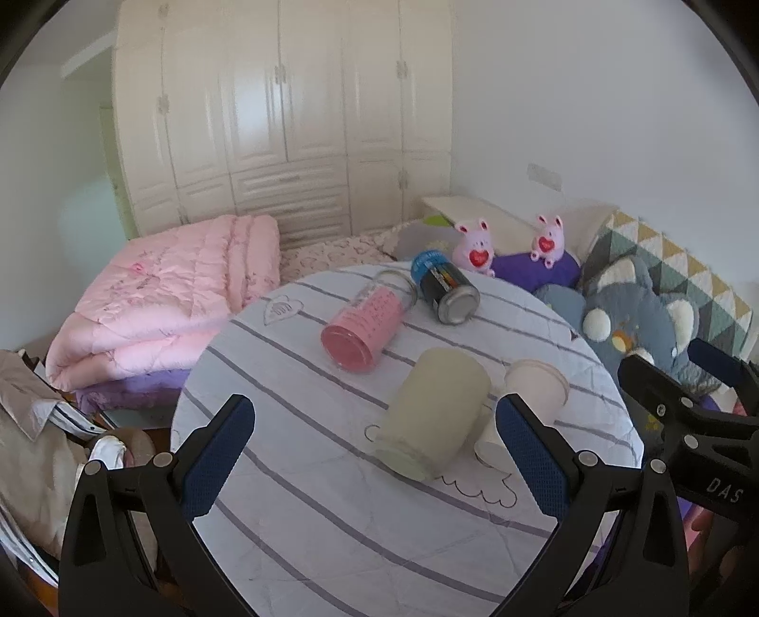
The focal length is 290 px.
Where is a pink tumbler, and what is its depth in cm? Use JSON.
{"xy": [356, 337], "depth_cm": 30.3}
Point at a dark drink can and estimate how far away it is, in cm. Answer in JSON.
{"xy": [449, 292], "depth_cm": 36.9}
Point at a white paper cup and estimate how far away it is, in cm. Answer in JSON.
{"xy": [539, 382], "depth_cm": 23.2}
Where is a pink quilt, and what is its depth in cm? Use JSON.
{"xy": [164, 296], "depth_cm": 76.6}
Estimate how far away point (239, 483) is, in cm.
22.0
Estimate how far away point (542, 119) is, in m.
1.04
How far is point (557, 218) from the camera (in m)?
0.78
